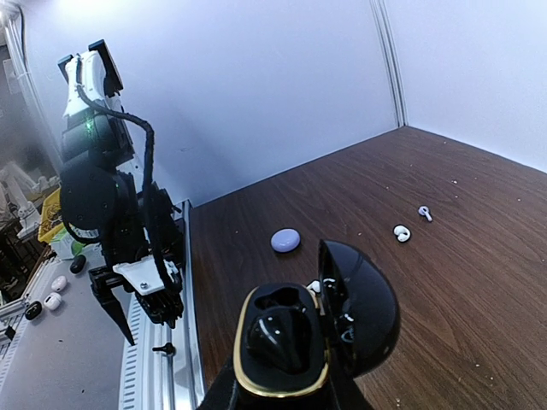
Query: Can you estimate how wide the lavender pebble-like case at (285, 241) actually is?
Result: 5 centimetres
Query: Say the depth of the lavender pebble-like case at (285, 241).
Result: 47 centimetres
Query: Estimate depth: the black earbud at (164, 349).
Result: 34 centimetres
